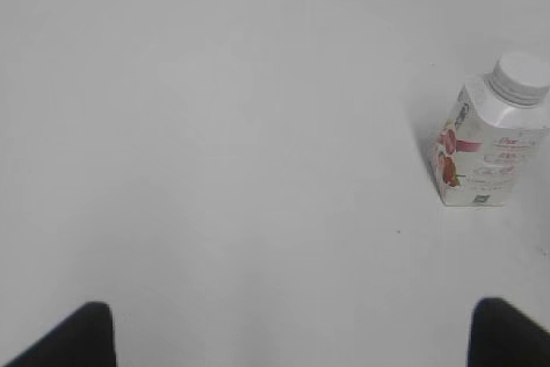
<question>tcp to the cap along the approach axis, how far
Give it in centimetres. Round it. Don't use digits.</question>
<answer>twenty-six centimetres</answer>
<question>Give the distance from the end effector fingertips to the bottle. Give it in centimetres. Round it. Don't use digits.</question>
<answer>thirty centimetres</answer>
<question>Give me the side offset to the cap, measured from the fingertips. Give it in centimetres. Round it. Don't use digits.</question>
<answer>right: fifteen centimetres</answer>
